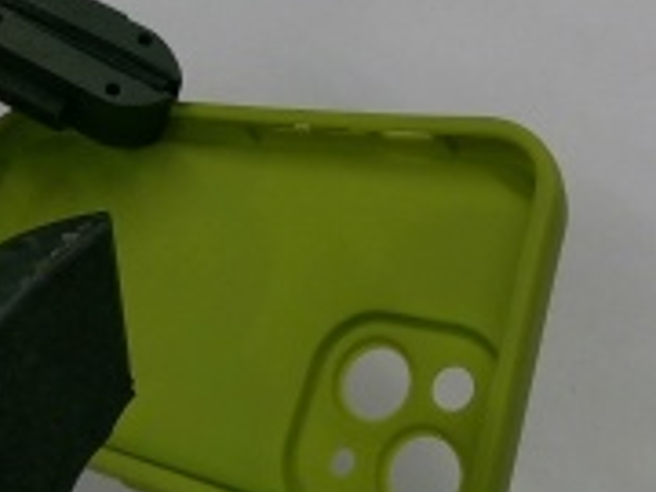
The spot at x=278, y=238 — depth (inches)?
6 in

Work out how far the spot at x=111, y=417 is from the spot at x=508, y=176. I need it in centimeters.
8 cm

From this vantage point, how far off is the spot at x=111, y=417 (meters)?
0.09 m

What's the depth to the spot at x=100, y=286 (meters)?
0.09 m

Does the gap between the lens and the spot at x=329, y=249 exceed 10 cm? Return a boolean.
True

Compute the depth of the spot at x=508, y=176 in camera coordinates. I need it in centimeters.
14 cm

